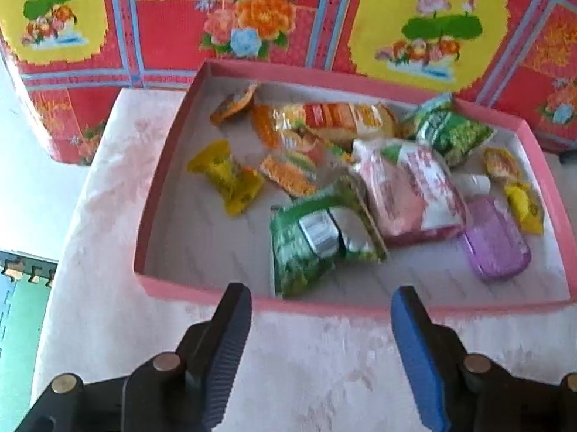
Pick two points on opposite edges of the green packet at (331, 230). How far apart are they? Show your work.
Real size ≈ 5.7 cm
Edges: (272, 254), (370, 215)
Size in the image = √((370 − 272)² + (254 − 215)²) = 105 px
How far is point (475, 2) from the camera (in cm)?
20.3
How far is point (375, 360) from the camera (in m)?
0.178
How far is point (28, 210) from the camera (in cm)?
42.3
